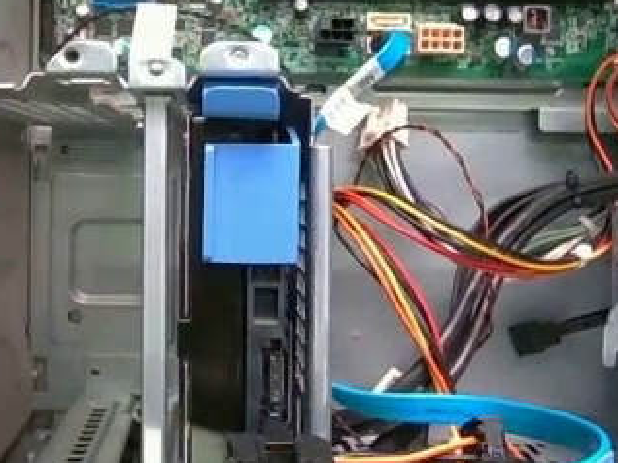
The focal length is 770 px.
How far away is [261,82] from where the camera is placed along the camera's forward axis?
6.55 inches

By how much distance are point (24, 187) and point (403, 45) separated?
0.158 metres

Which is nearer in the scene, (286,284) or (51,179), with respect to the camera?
(286,284)

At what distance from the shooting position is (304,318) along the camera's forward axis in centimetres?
18.4

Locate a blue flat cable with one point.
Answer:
(498, 409)

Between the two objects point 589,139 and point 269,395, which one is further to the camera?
point 589,139

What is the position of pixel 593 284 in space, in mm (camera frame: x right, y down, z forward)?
(120, 22, 341)

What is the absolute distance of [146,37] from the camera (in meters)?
0.241

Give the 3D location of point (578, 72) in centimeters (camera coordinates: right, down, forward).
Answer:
(11.0, -6.5, 32.1)

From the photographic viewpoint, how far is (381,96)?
1.053 ft

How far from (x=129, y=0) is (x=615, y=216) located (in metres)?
0.199

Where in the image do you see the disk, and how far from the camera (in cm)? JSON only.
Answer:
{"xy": [249, 205], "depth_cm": 16.9}

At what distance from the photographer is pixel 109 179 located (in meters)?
0.316

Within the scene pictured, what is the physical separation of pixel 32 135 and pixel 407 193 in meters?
0.153

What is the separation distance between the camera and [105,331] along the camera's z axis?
0.321 metres

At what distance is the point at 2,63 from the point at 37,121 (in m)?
0.030

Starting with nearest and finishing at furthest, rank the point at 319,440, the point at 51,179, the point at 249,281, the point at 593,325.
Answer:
the point at 319,440
the point at 249,281
the point at 51,179
the point at 593,325

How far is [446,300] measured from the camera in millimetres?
327

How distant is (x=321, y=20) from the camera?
305mm
